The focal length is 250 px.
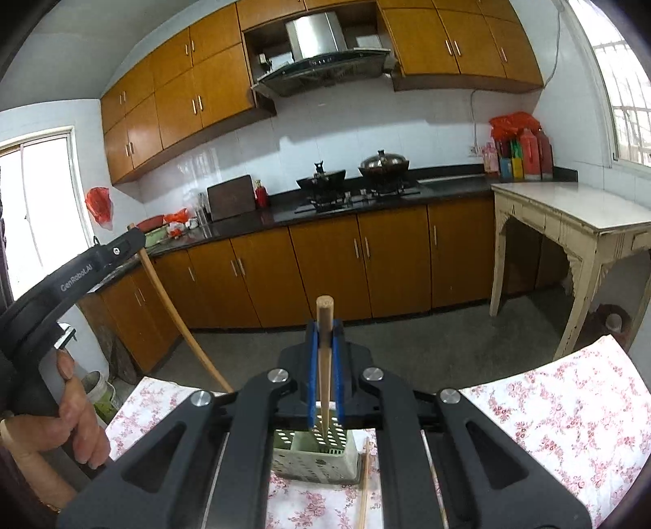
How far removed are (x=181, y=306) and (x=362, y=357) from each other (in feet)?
6.76

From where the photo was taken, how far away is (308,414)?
2.63 inches

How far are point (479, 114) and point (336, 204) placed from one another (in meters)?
1.38

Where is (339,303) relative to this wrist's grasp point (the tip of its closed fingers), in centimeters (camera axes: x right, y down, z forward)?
(9.2, 20.1, 142.0)

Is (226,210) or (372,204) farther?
(226,210)

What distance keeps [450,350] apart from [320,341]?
135.1cm

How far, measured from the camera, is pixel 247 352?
156.6 centimetres

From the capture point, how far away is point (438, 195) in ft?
3.92

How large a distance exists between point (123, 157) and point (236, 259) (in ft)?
4.97

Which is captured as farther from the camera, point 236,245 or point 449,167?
point 449,167

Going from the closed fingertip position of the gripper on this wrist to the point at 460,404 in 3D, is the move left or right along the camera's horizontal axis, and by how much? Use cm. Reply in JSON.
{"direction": "right", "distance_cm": 4.1}

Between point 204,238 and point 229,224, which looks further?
point 229,224

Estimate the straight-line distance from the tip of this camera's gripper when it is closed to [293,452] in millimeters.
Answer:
179

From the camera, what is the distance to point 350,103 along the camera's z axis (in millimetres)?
1532

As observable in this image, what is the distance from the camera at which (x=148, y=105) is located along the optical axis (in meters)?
1.30

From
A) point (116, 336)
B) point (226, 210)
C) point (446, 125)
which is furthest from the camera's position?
point (226, 210)

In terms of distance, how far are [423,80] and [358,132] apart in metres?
0.62

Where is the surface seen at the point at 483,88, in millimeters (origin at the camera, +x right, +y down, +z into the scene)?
(1203, -1337, 1236)

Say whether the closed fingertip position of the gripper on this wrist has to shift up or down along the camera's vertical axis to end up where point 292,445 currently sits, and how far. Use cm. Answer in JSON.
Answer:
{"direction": "down", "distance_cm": 16.1}

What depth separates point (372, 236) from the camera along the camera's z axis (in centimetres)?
133.5

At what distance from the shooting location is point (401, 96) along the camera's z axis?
4.762ft

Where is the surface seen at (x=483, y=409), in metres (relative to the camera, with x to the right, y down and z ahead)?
(0.269, 0.244, 0.306)

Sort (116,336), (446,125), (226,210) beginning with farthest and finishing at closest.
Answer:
(226,210) > (446,125) > (116,336)

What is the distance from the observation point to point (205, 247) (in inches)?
58.89

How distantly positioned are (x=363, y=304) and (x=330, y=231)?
510 mm

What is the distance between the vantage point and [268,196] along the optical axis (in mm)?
1891

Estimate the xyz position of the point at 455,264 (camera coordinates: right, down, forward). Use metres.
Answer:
(0.776, -0.005, 1.336)
